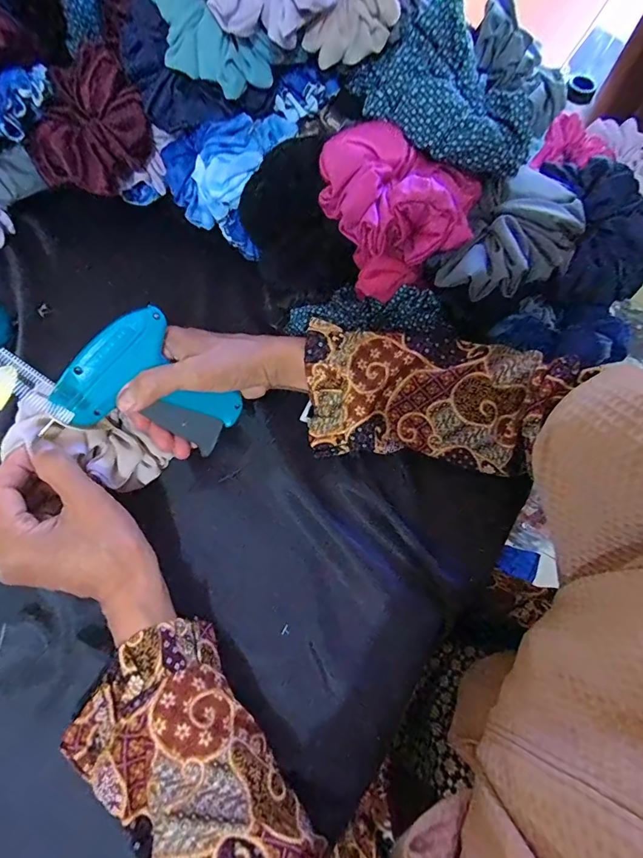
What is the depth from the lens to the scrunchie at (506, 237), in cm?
34.8
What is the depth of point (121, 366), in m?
0.323
